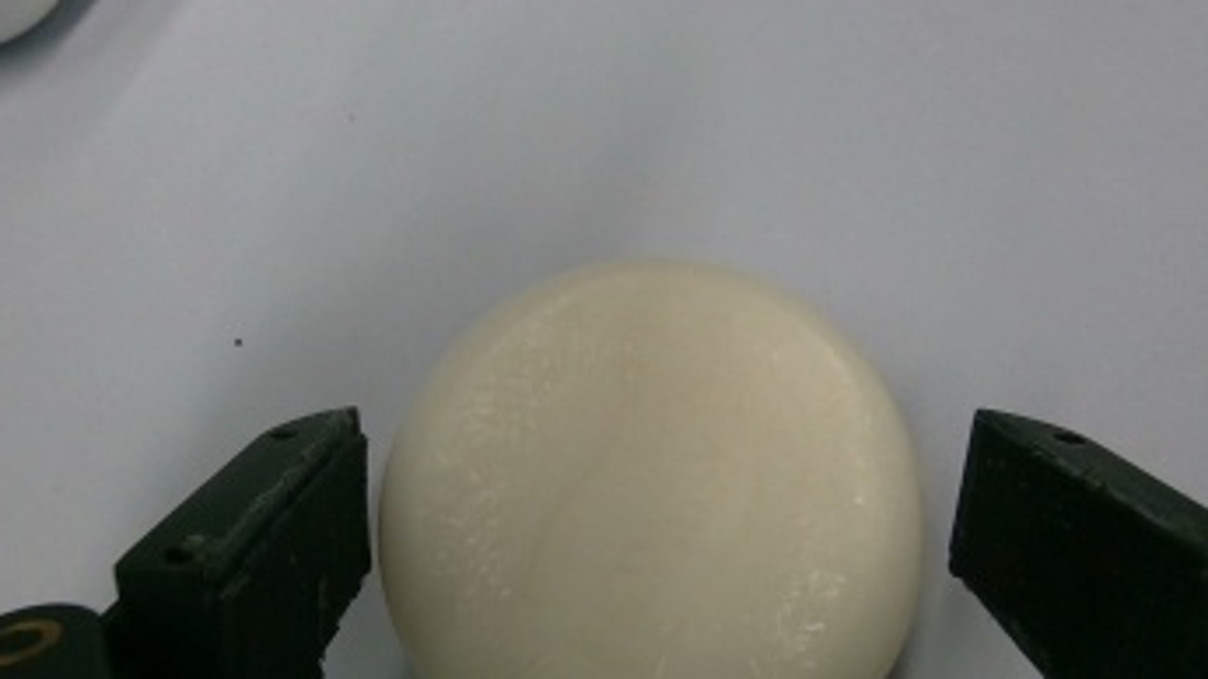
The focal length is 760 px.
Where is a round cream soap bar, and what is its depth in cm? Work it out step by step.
Location: (649, 512)
Endpoints: (383, 533), (919, 533)
Size in the image = 919 - 383 = 536 px
Physical size ~ 6.1 cm
Distance = focal length * physical size / size in the image = 760 * 6.1 / 536 = 8.6 cm
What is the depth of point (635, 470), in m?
0.09
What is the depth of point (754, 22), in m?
0.14
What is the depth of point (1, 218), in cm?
14.2
